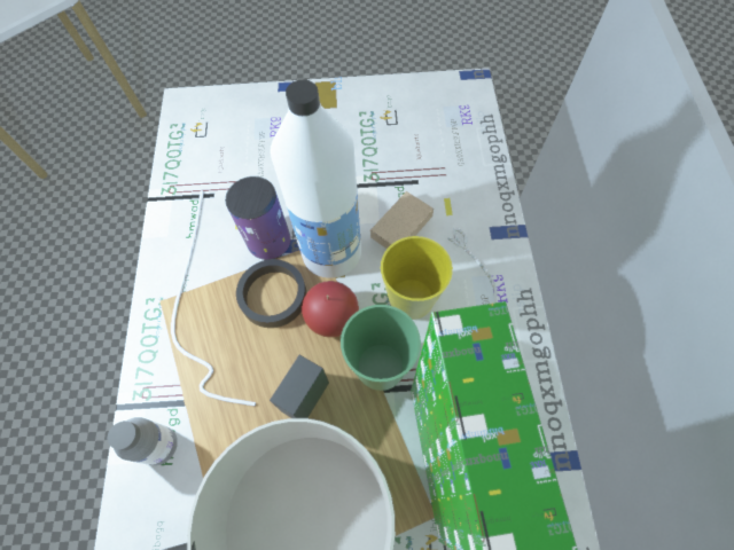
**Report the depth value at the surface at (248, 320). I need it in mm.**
Somewhere near 689 mm.

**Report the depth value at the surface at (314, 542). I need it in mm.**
Somewhere near 567 mm.

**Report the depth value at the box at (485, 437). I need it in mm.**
Somewhere near 341 mm.

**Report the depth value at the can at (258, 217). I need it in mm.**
Somewhere near 622 mm.

